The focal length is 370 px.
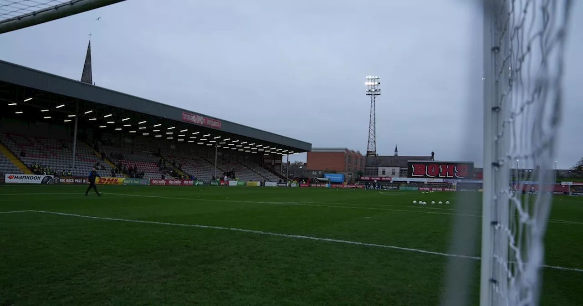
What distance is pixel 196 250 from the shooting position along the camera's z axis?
606 cm

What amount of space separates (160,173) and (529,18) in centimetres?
4160

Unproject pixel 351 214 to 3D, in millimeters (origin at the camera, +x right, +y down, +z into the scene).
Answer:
(2152, 2201, 13148)

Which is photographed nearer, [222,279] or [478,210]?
[478,210]

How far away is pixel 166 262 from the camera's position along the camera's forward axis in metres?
5.20

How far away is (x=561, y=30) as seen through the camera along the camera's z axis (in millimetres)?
1350

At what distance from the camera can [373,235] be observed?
8.27 meters

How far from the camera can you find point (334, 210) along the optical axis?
14578 mm

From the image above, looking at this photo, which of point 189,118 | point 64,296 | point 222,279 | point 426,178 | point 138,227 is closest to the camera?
point 64,296

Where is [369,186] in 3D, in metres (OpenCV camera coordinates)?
(11.30, 4.94, 53.22)

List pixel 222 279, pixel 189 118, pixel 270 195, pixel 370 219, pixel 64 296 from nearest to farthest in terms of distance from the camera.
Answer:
pixel 64 296 < pixel 222 279 < pixel 370 219 < pixel 270 195 < pixel 189 118

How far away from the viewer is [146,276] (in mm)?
4512

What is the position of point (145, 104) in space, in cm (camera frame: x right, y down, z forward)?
(-1223, -405, 3056)

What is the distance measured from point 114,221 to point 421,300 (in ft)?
25.1

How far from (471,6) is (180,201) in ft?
51.0

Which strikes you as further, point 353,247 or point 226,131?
point 226,131

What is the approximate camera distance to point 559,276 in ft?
17.1

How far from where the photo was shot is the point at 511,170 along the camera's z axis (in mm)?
1796

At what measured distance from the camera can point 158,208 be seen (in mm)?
12625

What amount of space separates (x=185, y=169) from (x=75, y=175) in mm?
15889

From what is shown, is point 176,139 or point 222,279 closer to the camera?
point 222,279

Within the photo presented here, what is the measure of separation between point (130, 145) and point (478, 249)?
153ft

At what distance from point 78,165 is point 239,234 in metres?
30.4
